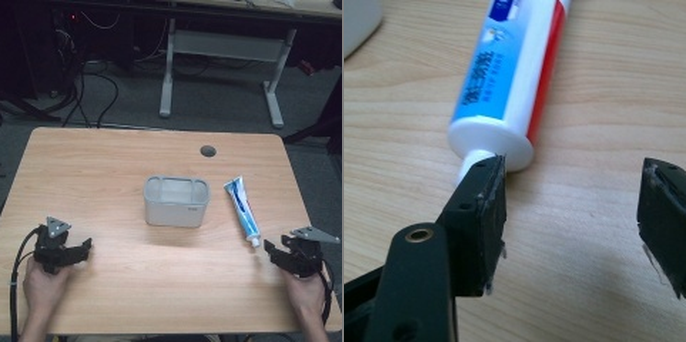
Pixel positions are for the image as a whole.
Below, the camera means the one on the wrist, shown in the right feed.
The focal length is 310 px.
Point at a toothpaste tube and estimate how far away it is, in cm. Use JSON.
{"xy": [512, 79], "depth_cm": 13.4}
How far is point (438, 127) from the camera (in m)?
0.166
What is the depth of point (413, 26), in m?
0.213
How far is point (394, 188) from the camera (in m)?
0.148
